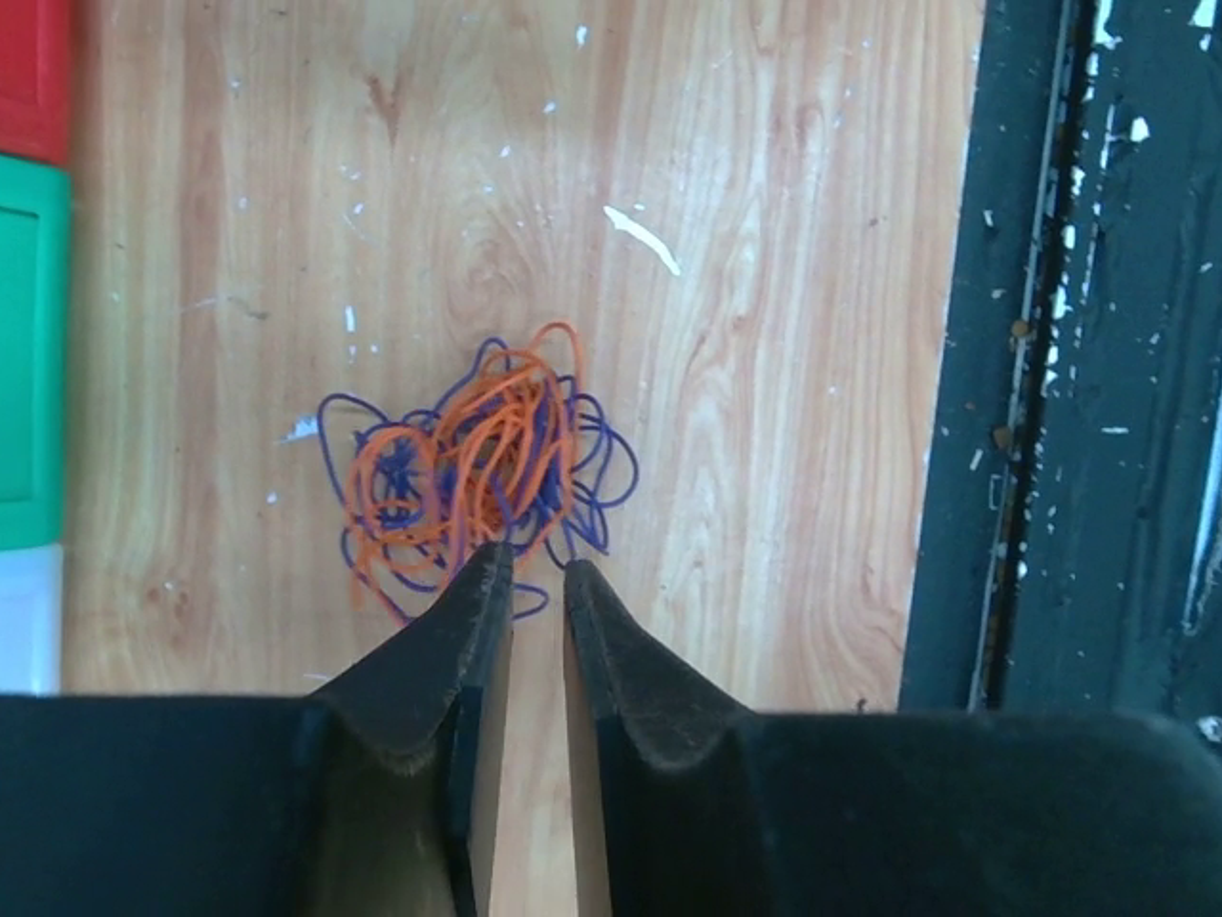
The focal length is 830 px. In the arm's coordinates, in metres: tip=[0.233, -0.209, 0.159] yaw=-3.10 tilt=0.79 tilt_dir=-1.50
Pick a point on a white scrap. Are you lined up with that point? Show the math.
White scrap: at (623, 220)
Going straight down, the gripper lands at: (550, 491)
Error right in the image: about 0.023 m
Error up in the image: about 0.093 m
Image right, in the arm's axes = (cos(yaw), sin(yaw)) = (cos(-3.10), sin(-3.10)) = (-0.999, -0.042)
Image up, in the arm's axes = (-sin(yaw), cos(yaw)) = (0.042, -0.999)
Move = error right * image right + error up * image up = 0.023 * (-0.999, -0.042) + 0.093 * (0.042, -0.999) = (-0.019, -0.094) m
Target = tip + move = (0.233, -0.209) + (-0.019, -0.094) = (0.214, -0.303) m
Distance to move = sqrt((-0.019)^2 + (-0.094)^2) = 0.096 m
Lined up (within 0.02 m)? 0.096 >= 0.02, so no
